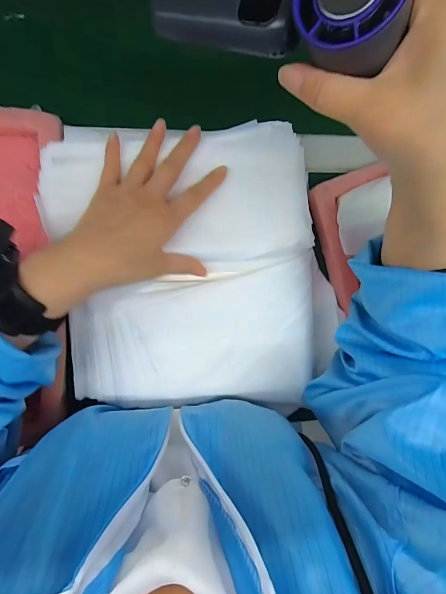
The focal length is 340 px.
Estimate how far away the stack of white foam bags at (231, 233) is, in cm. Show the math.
Opposite edges: (206, 131), (204, 400)
Actual size: about 26.5 cm
Size in pixels = sqrt((206 - 204)^2 + (400 - 131)^2) = 269 px
Distance from the camera = focal length * actual size / size in pixels = 340 * 26.5 / 269 = 33.5 cm
